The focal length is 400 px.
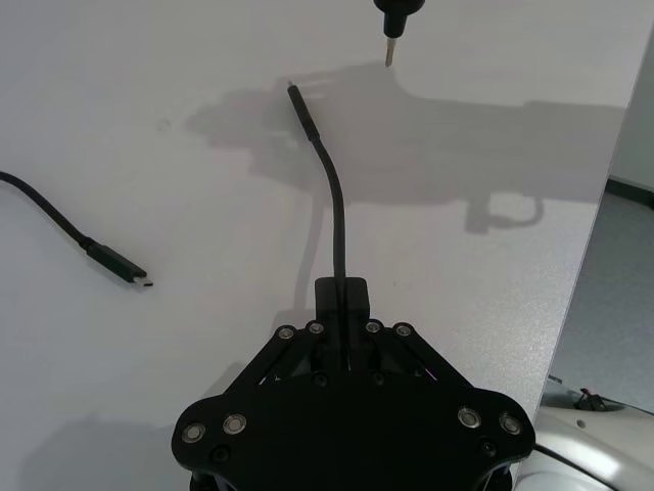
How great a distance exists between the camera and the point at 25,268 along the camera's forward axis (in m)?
0.197

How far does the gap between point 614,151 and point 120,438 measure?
0.926ft

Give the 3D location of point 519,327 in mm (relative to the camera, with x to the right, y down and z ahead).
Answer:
(88, 37, 182)

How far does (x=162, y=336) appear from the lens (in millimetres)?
181

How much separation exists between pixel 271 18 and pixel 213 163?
0.124 m

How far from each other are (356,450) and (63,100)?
0.868ft

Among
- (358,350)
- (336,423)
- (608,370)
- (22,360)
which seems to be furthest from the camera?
(608,370)

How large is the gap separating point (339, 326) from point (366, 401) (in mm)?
48

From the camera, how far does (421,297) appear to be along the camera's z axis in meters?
0.188

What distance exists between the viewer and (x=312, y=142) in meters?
0.226

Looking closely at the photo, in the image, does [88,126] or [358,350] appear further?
[88,126]

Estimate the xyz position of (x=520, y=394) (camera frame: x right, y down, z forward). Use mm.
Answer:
(82, 62, 169)

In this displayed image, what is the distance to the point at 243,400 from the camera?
105 mm

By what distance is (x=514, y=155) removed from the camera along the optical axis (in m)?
0.220

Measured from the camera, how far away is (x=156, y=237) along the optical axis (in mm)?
203

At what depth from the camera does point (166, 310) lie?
7.33 inches

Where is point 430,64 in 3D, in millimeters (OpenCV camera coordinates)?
(65, -114, 250)

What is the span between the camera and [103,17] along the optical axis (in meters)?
0.279

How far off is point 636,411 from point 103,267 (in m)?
0.968

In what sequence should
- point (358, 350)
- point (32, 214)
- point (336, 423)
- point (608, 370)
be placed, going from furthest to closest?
point (608, 370) > point (32, 214) > point (358, 350) > point (336, 423)

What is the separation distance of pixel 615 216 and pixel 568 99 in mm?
1300

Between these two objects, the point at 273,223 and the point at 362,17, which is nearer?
the point at 273,223

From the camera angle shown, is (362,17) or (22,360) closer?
(22,360)
